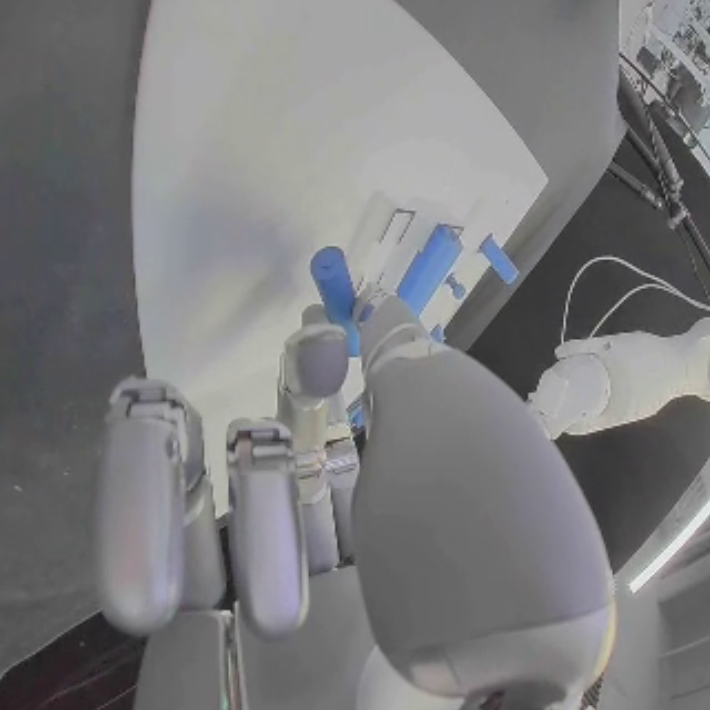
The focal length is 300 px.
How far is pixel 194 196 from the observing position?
8.7 centimetres

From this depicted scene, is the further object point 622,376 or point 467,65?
point 622,376

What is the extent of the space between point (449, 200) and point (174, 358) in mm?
180

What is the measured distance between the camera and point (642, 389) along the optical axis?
0.28 m

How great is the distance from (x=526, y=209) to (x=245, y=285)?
325mm

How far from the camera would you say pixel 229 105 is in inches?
2.97

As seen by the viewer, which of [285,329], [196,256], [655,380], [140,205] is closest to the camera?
[140,205]

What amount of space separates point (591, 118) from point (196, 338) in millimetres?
425

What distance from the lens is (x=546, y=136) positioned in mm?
212

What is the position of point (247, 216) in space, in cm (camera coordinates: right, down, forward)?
(-4.1, -4.2, 10.6)

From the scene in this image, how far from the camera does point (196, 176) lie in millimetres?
83

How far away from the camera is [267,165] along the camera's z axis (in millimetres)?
98

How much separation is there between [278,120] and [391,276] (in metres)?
0.11

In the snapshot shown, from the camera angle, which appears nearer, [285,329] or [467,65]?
[467,65]

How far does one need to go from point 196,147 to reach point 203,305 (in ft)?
0.18

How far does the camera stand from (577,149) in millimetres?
284

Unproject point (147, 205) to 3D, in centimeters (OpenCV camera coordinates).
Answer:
(-6.5, -3.8, 7.8)

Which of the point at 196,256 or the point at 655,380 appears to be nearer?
the point at 196,256

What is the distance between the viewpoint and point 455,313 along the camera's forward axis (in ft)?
1.39

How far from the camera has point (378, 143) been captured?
121 mm

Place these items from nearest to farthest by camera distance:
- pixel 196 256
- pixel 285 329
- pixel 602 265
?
pixel 196 256
pixel 285 329
pixel 602 265

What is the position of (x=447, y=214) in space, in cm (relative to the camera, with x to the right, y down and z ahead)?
(6.4, -8.2, 20.0)

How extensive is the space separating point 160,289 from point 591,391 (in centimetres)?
42.3
